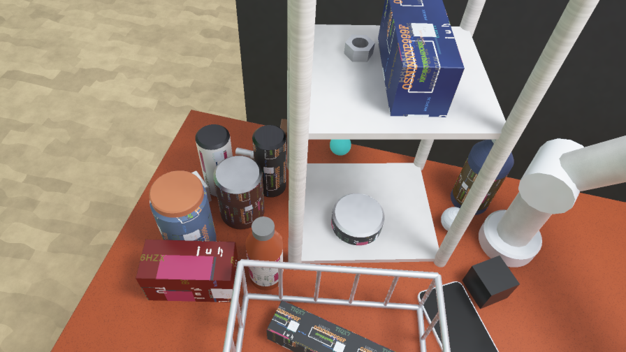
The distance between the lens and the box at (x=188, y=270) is 654 millimetres.
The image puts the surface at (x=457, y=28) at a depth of 641 millimetres.
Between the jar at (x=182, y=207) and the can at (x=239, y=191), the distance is 95 millimetres.
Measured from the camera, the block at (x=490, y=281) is 693 millimetres away.
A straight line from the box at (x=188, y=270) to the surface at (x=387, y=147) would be 822 millimetres long.
